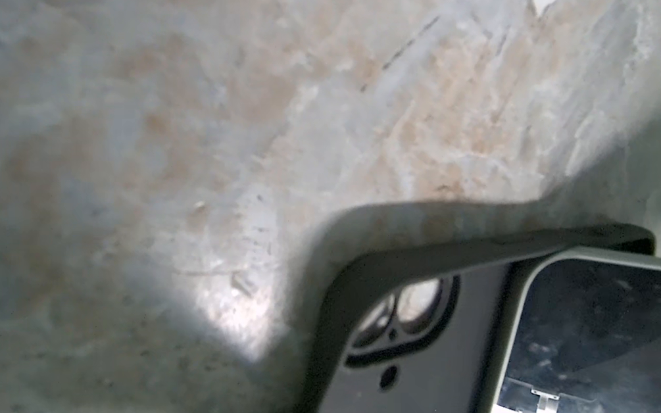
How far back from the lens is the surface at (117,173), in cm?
I'd estimate 6.1cm.
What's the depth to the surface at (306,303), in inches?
Close to 3.6in.
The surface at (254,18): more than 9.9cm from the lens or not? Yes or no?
No.
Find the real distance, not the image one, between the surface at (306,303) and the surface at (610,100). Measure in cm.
roughly 11.4cm
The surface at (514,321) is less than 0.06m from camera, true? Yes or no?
No.
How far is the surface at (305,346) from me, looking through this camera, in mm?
It's about 94mm away.
